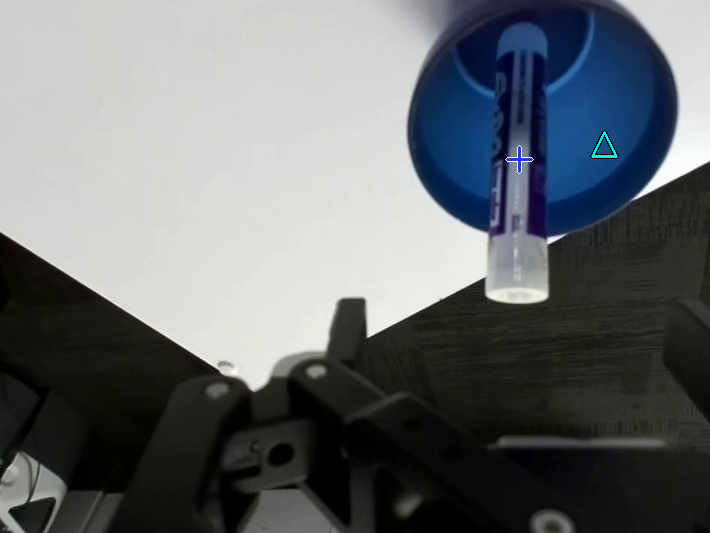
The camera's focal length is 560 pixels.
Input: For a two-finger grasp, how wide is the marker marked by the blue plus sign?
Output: 17 mm.
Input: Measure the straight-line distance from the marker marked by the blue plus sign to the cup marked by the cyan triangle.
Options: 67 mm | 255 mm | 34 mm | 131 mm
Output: 34 mm
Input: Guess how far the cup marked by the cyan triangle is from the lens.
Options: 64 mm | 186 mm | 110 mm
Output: 186 mm
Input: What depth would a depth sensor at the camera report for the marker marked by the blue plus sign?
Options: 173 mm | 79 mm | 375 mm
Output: 173 mm
